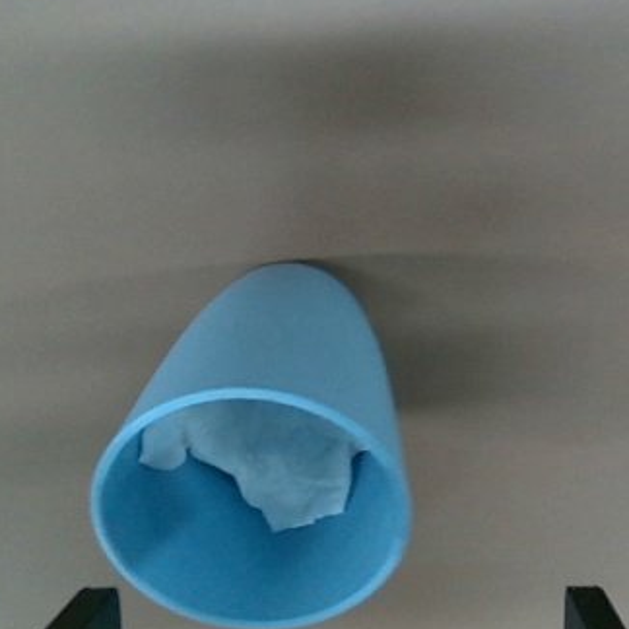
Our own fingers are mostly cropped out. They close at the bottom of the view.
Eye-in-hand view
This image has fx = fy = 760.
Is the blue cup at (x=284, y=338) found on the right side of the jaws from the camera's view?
nope
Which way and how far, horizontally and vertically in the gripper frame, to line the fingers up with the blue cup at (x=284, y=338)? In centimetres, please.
Move 1.8 cm to the left and 5.4 cm up.
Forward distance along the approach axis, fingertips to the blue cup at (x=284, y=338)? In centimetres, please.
The blue cup at (x=284, y=338) is 3.9 cm ahead.
